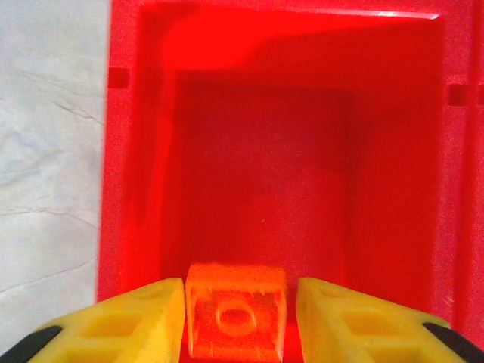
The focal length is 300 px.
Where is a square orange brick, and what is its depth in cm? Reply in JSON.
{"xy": [236, 302], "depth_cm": 9.1}
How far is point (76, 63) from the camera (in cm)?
17.5
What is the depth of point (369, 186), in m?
0.146
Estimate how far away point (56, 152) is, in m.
0.176
